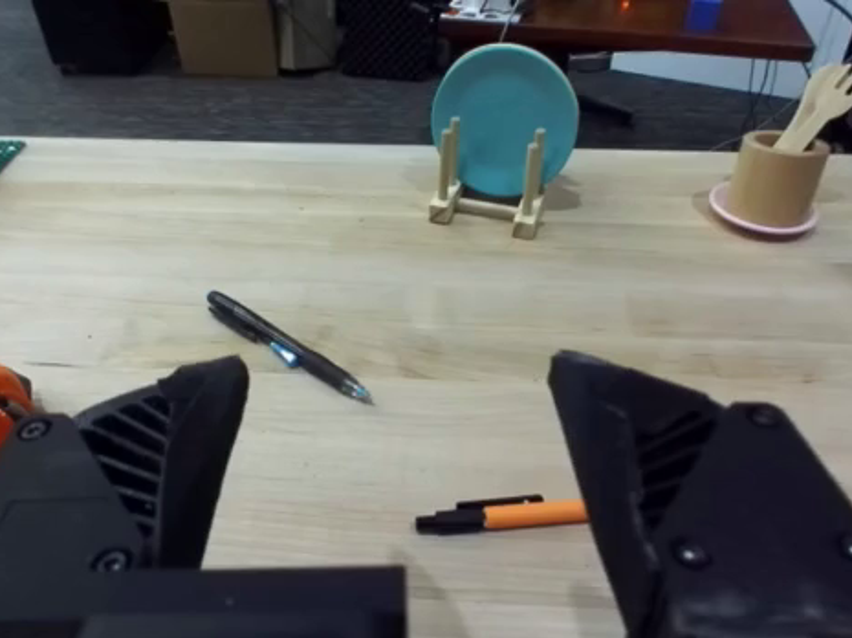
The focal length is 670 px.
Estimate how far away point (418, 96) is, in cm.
299.7
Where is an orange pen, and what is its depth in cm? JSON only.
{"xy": [510, 512], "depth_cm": 32.0}
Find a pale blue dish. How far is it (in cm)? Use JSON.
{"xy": [506, 90], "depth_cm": 50.6}
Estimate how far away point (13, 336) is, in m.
0.43
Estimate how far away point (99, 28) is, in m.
3.04
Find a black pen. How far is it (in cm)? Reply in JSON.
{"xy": [233, 314], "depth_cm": 43.5}
